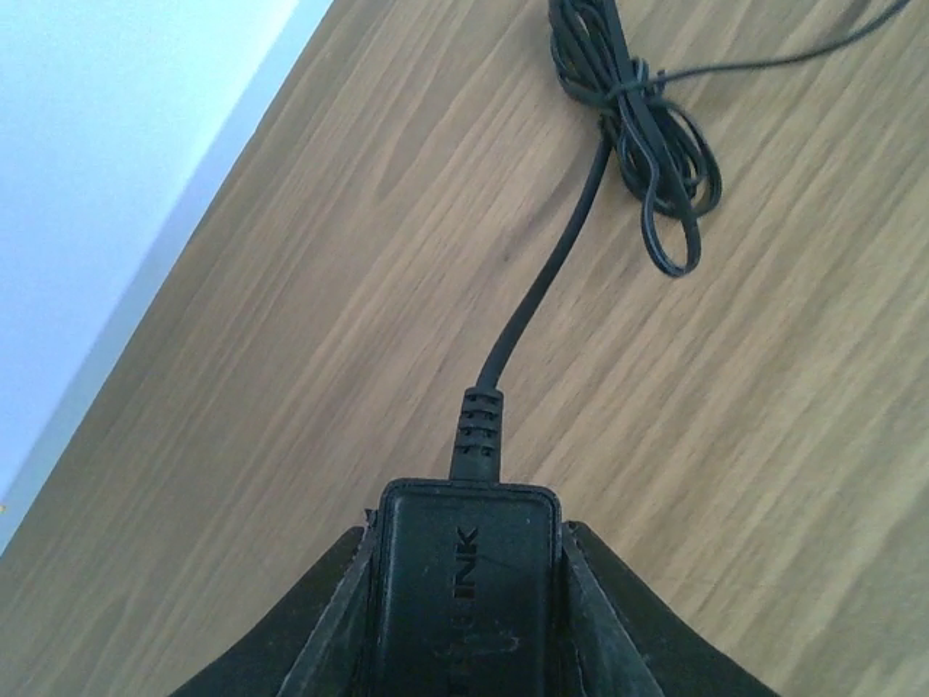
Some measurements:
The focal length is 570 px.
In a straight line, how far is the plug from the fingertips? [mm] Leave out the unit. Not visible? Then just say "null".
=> 18
